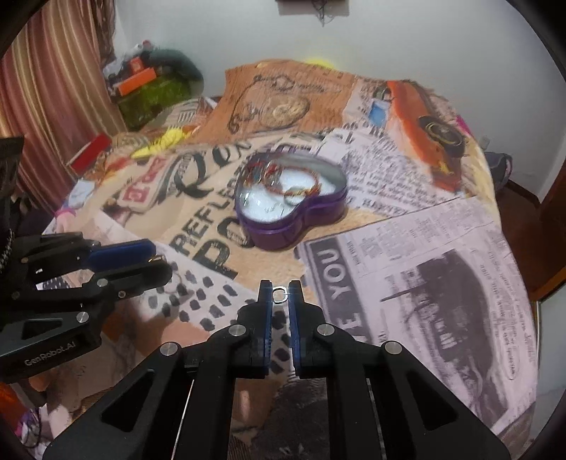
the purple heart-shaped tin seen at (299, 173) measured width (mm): 93
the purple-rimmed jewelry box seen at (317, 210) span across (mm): 93
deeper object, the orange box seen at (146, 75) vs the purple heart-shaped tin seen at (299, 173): orange box
